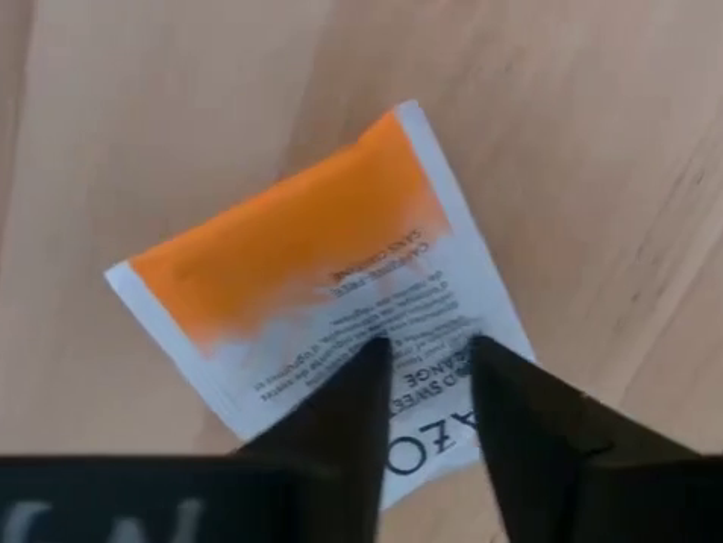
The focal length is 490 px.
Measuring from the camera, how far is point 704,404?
0.302 feet

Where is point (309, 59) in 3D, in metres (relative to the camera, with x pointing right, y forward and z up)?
(-0.007, 0.071, 0.030)

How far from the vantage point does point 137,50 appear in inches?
2.81

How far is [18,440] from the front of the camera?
0.093 meters

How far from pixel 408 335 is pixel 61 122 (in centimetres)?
6.4

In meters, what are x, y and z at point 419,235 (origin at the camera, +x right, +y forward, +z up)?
(0.009, 0.079, 0.006)

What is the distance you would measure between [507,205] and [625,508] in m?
0.045

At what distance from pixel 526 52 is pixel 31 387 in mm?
99

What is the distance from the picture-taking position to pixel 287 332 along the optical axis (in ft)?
0.278

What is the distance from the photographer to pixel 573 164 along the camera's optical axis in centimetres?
7.5

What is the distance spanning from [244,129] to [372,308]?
3.5 centimetres

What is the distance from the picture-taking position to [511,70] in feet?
0.227

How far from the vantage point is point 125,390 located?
8.7cm

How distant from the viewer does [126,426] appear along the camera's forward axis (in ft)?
0.296

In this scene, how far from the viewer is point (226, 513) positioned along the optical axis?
0.117 ft

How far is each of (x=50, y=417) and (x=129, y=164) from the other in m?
0.050

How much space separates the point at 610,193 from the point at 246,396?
0.071 metres

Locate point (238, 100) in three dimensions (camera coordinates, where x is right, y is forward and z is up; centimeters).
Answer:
(-1.8, 7.3, 2.5)
